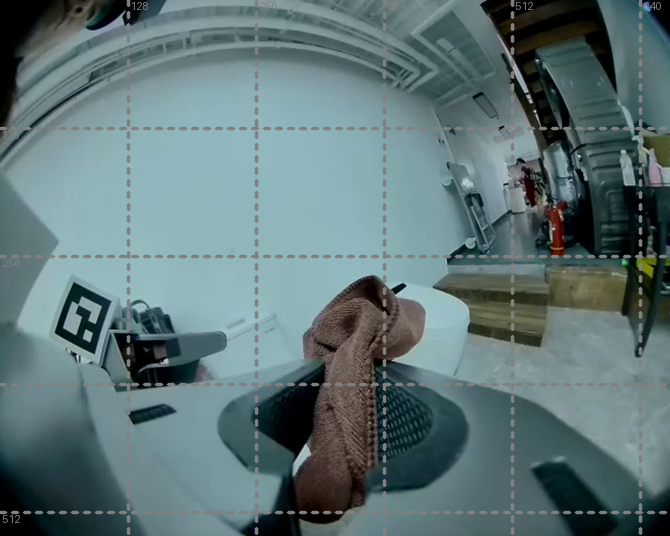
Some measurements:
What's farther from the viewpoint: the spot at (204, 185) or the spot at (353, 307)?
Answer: spot at (204, 185)
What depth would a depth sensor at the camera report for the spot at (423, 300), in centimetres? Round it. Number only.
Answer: 88
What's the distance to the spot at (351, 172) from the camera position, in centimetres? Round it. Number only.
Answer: 118
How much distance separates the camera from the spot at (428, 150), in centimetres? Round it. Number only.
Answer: 168
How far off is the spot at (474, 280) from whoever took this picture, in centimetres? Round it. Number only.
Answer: 135
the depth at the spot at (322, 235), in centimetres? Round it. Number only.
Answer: 107
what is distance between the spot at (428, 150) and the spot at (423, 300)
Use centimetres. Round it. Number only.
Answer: 185
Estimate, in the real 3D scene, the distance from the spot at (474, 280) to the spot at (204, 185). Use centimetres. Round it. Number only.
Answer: 210
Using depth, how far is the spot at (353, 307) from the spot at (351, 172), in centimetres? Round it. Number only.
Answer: 129
